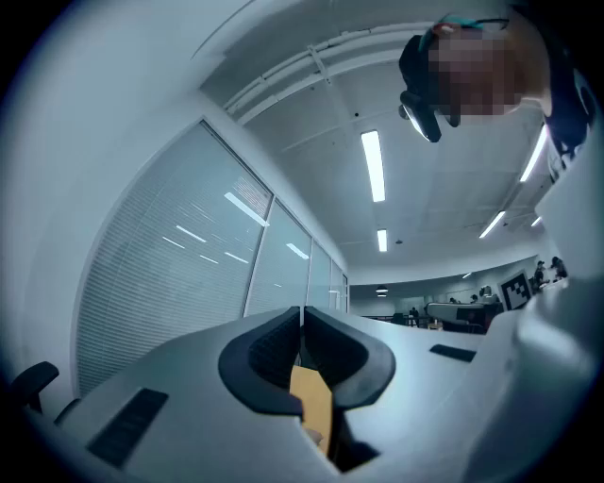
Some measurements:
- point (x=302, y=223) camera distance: 7.1 ft
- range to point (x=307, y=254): 7.3 ft
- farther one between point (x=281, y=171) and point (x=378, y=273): point (x=378, y=273)
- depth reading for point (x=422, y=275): 11.4 ft
